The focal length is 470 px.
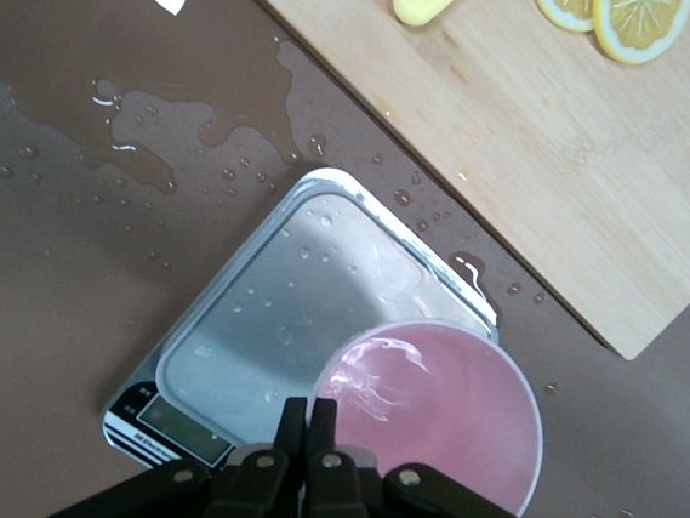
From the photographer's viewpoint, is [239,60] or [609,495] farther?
[609,495]

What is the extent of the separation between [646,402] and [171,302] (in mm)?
330

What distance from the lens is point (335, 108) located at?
0.256 m

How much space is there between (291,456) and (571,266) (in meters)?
0.225

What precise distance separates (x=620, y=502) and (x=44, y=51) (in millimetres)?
475

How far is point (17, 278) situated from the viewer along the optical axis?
254 millimetres

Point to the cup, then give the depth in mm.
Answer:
(433, 413), 197 mm

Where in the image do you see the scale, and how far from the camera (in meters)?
[300, 309], 0.241 meters

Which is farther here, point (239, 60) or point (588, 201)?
point (588, 201)

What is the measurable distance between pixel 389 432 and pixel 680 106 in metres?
0.243

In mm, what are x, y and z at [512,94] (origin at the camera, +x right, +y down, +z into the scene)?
(89, -88, 251)

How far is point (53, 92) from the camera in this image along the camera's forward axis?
0.773 ft

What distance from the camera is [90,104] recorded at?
0.239 m

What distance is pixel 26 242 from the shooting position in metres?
0.250

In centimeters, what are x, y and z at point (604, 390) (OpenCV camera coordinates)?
(18.0, 9.1, 32.5)

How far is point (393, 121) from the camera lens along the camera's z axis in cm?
24.8

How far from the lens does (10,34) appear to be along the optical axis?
0.745 ft

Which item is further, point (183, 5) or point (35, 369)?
point (35, 369)

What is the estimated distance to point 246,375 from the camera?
24.6 centimetres
